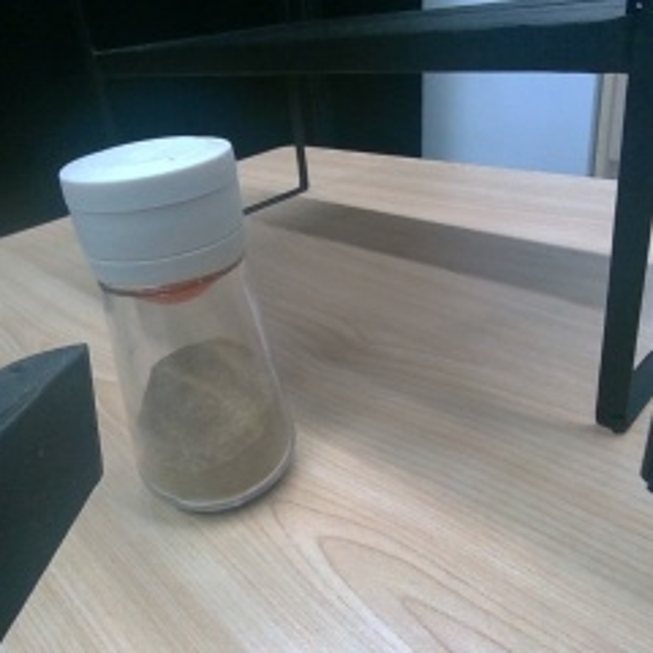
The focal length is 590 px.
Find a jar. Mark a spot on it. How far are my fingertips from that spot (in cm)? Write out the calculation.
Where the fingertips would meet: at (363, 360), depth: about 11.2 cm
Jar: at (151, 197), depth: about 17.3 cm
Forward = object depth - fingertip depth = 17.3 - 11.2 = 6.1 cm
Right of the fingertips: about -5.7 cm
Down from the fingertips: about -4.4 cm
Straight-line distance = sqrt(forward^2 + right^2 + down^2) = sqrt(6.1^2 + (-5.7)^2 + (-4.4)^2) = 9.4 cm
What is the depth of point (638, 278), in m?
0.213
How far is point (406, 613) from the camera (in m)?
0.191
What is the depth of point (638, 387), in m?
0.267
